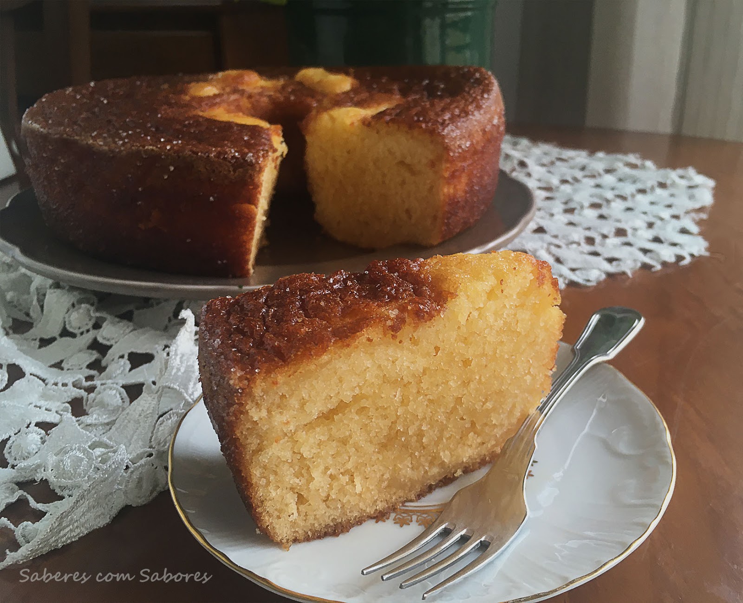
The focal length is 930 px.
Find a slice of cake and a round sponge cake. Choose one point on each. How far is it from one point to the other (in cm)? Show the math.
Slice of cake: pixel (374, 381), depth ≈ 26.9 cm
Round sponge cake: pixel (237, 148), depth ≈ 39.2 cm
Difference across the image ≈ 10.5 cm
Depth difference = 39.2 - 26.9 = 12.3 cm
Total distance = √(difference across the image² + depth difference²) = √(10.5² + 12.3²) = 16.2 cm
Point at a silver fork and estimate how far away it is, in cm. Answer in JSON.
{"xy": [508, 471], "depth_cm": 28.1}
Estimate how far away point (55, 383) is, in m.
0.330
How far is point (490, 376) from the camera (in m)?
0.290
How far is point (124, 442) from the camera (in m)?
0.300
